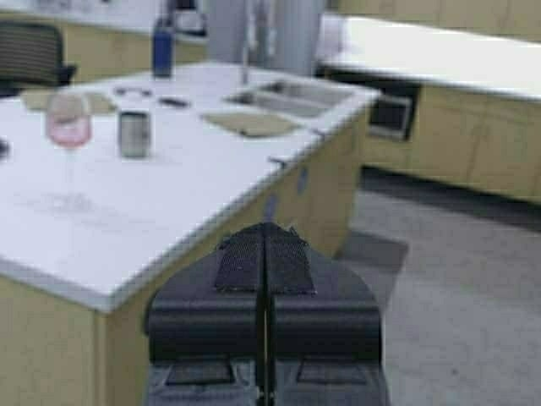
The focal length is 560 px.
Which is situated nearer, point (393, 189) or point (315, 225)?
point (315, 225)

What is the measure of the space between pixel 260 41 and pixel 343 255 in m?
1.79

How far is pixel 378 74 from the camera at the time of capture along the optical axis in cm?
388.4

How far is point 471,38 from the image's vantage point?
394.4cm

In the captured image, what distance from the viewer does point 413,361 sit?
85.72 inches

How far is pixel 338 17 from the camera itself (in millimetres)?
4139

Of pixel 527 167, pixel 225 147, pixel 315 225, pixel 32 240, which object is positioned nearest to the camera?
pixel 32 240

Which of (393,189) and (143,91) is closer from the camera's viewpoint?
(143,91)

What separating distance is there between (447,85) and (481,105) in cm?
26.1

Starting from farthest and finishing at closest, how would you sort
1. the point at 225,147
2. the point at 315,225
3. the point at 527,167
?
the point at 527,167, the point at 315,225, the point at 225,147

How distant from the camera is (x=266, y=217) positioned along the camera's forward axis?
4.984ft

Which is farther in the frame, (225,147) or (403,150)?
(403,150)

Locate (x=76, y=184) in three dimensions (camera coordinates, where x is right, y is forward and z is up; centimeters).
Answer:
(-41.3, 119.2, 7.2)

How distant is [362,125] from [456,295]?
0.94 m

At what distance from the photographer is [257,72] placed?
2.80 metres

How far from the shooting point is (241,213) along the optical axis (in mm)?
1335

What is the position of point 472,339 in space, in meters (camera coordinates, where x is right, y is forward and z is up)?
(0.850, 2.362, -0.511)

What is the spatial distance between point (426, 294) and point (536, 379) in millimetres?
637

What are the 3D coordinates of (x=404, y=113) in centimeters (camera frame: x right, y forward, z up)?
(95.1, 398.4, 74.8)

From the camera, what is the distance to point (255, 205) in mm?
1426

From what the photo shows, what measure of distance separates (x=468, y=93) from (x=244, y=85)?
199.0cm

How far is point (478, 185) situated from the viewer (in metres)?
3.96

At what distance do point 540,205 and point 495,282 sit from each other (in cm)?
142.4
